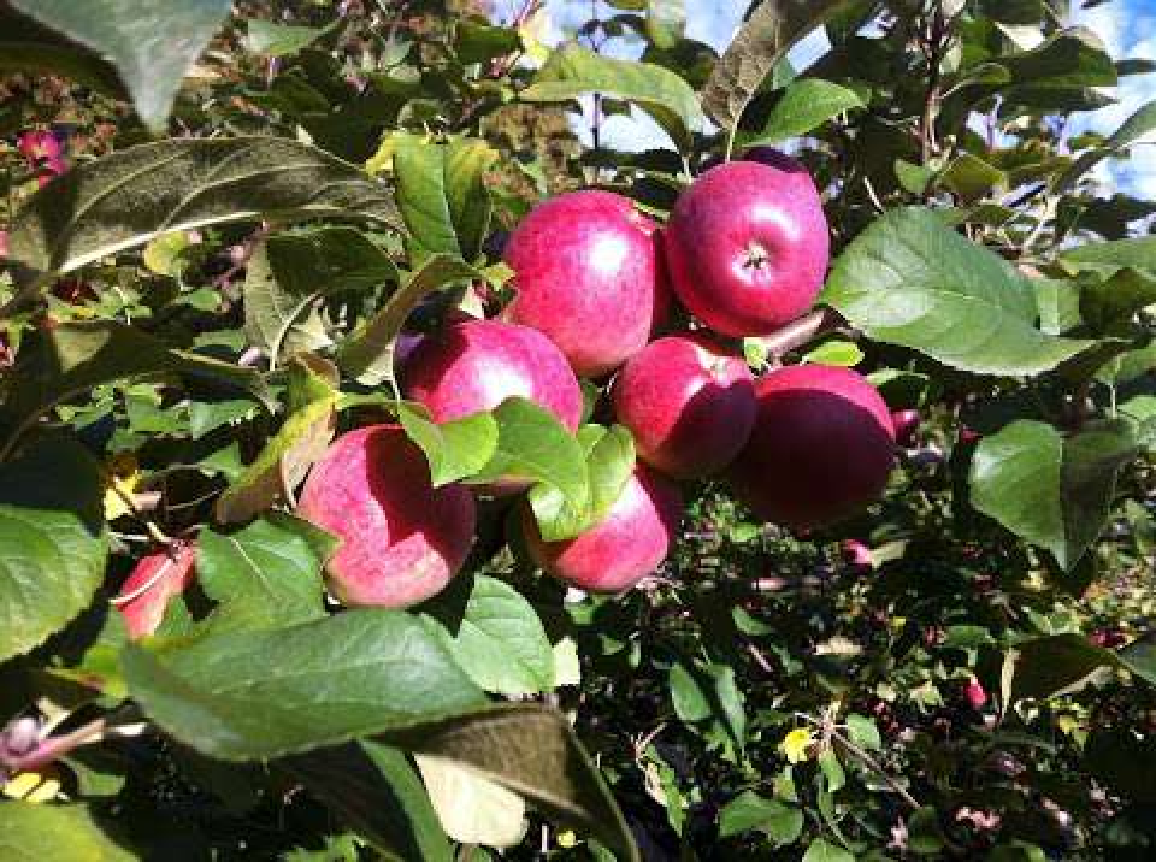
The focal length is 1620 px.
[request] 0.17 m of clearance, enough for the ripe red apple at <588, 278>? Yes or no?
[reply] Yes.
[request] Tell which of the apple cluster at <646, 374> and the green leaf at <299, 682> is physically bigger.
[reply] apple cluster
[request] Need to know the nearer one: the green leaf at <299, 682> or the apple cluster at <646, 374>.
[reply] green leaf
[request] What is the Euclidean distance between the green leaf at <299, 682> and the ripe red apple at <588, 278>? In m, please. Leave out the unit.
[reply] 0.246
